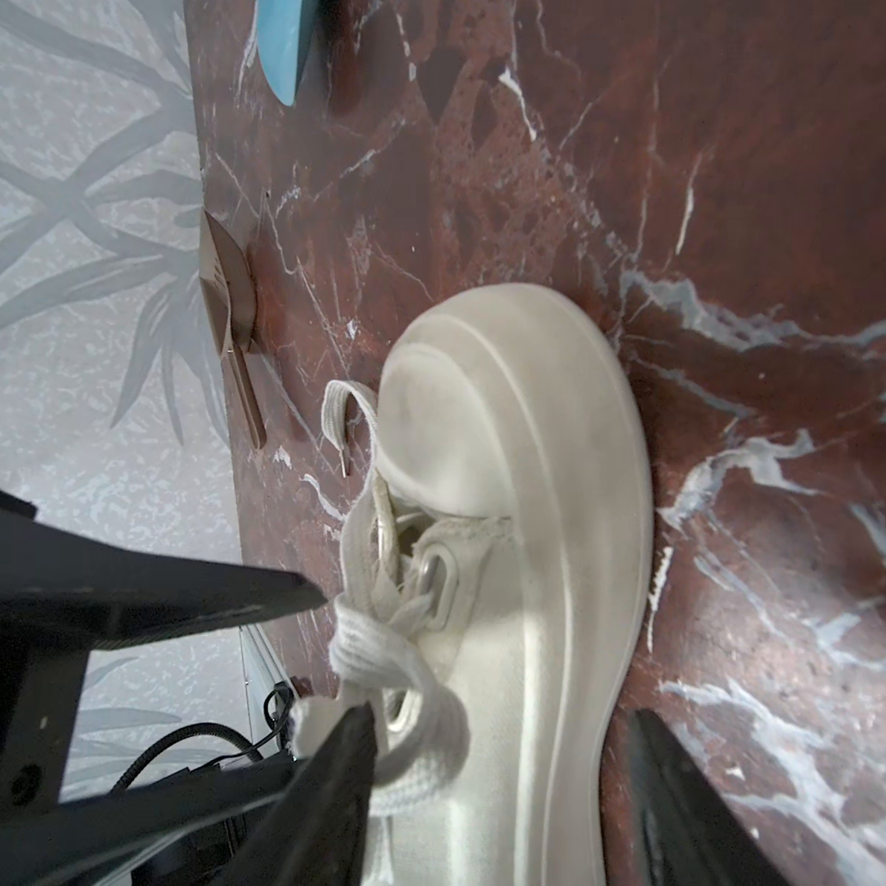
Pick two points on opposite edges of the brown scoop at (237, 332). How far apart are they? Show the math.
Real size ≈ 18.6 cm
Edge pixels: (212, 218), (262, 445)
Size in pixels = √((262 − 212)² + (445 − 218)²) = 232 px
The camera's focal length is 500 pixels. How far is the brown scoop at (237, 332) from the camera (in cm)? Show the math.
Depth = focal length × real size / size in pixels = 500 × 18.6 / 232 = 40.1 cm
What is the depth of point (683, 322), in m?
0.12
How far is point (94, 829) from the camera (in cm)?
8.1
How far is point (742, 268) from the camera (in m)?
0.11
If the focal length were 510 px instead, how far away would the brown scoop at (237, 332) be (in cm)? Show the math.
Depth = focal length × real size / size in pixels = 510 × 18.6 / 232 = 40.9 cm
